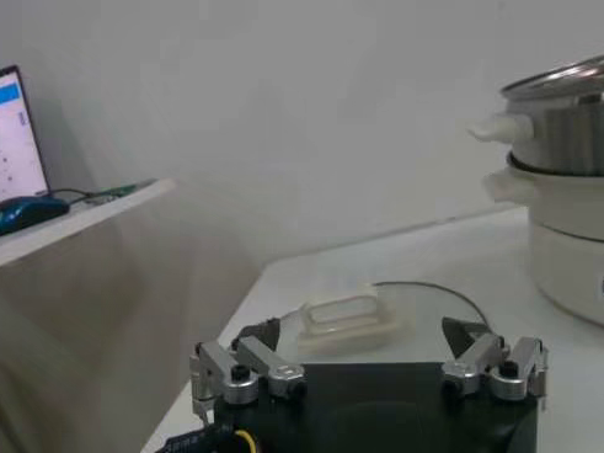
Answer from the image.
Question: Straight-line distance, the spot at pixel (474,296) to the spot at pixel (151,44) in metres?
Answer: 0.690

Question: Tell me the distance between the camera and the spot at pixel (292,52). Answer in metres.
Answer: 0.701

Question: Please report the distance between the lens and the spot at pixel (474,296). Answer in metres.
Answer: 0.460

Question: Tell me which of the spot at pixel (594,250) and the spot at pixel (151,44) is more distant from the lens.
Answer: spot at pixel (151,44)

Question: How far does the spot at pixel (426,56) lie from the point of view of this shot in metres?
Answer: 0.649

